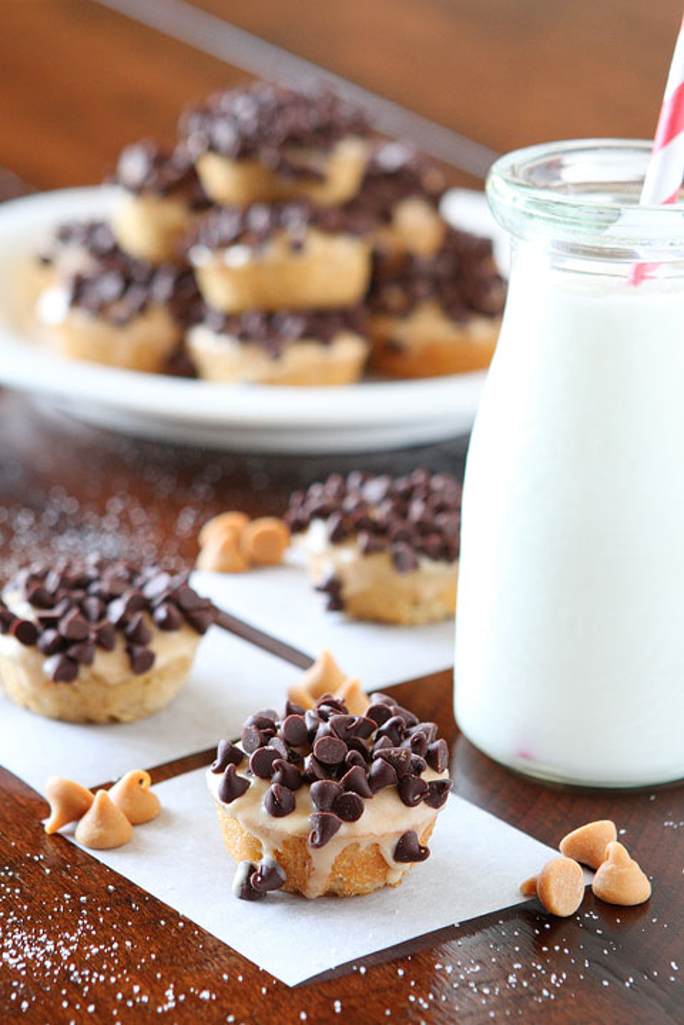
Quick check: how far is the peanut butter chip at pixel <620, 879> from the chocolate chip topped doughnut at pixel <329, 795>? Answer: About 0.057 meters.
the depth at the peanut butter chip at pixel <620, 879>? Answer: About 0.414 meters.
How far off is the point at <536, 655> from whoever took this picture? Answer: About 0.447 meters.
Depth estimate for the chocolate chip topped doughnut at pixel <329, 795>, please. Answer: About 0.408 meters.
